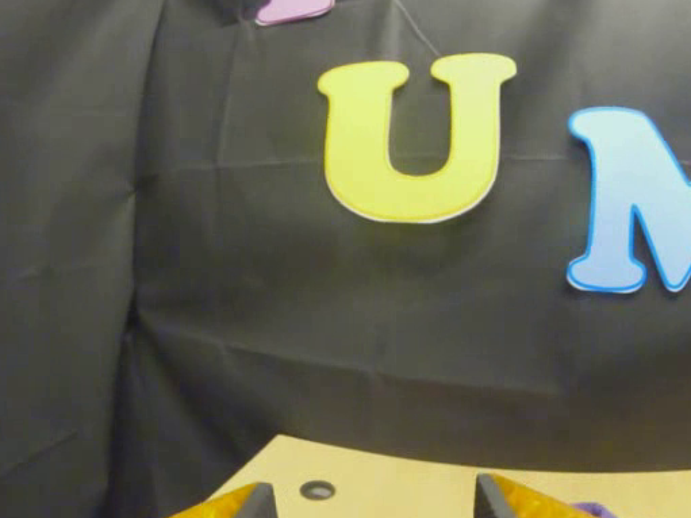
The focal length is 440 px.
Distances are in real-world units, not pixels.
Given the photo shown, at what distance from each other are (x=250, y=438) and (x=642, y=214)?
914mm

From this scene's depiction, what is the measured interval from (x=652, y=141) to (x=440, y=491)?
75.0 centimetres

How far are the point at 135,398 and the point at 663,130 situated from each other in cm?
133.4

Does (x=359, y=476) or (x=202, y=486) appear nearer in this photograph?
(x=359, y=476)

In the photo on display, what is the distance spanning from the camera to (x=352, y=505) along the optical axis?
58.0cm

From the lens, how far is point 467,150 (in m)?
0.700

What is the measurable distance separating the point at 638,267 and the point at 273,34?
0.926 m

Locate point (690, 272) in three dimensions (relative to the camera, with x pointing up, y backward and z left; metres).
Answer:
(-0.013, -0.528, -0.545)

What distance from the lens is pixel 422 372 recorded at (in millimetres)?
712

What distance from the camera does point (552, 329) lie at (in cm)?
63.5

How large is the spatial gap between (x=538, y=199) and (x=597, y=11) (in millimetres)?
452

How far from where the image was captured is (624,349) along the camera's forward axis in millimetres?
583

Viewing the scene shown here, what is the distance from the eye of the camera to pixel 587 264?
0.609 metres

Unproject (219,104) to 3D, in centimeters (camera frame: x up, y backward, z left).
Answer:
(40.6, -91.5, 29.3)

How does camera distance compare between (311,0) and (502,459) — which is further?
(311,0)

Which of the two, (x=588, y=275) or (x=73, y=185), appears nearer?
(x=588, y=275)

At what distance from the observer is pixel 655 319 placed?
0.560 meters

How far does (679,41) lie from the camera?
51.1cm

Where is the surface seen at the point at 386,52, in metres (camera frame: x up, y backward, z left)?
(0.472, -0.774, -0.073)

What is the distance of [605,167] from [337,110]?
499 mm

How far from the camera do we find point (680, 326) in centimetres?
54.1
